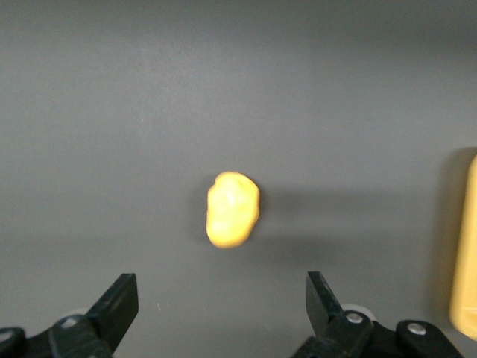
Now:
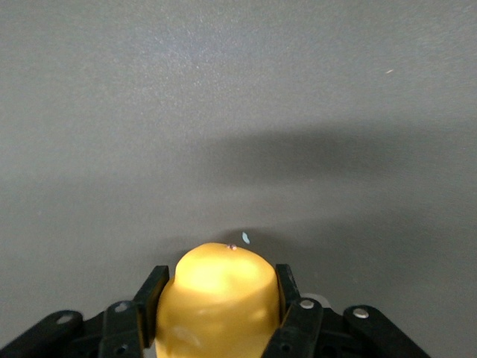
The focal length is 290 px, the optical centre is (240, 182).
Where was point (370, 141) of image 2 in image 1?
[317, 157]
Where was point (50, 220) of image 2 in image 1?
[170, 171]
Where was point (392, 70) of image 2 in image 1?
[328, 131]
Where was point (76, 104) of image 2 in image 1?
[196, 122]
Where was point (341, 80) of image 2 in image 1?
[308, 131]
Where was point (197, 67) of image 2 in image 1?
[252, 116]
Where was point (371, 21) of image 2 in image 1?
[322, 111]
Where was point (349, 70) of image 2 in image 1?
[311, 128]
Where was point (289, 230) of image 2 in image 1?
[279, 190]
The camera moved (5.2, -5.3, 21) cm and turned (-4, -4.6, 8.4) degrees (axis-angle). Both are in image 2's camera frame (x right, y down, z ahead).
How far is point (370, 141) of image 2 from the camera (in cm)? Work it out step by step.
Same point in image 1: (317, 157)
Lens distortion: small
With the camera's turn undone = (317, 157) rotated by (4, 4.6, -8.4) degrees = (337, 122)
Disparity in x = 337 - 370 = -33 px
Pixels from centre = 337 - 240 = 97 px
Depth = (focal length · move right - pixels from centre · move ahead) / disparity = (290 · 5.2 - 97 · 21) / (-33) = (1508 - 2037) / (-33) = -529 / (-33) = 16.0 cm
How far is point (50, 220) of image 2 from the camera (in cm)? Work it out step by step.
Same point in image 1: (170, 171)
Lens distortion: small
With the camera's turn undone = (170, 171) rotated by (4, 4.6, -8.4) degrees = (192, 160)
Disparity in x = 192 - 50 = 142 px
Pixels from centre = 192 - 240 = -48 px
Depth = (focal length · move right - pixels from centre · move ahead) / disparity = (290 · 5.2 - (-48) · 21) / 142 = (1508 - (-1008)) / 142 = 2516 / 142 = 17.7 cm
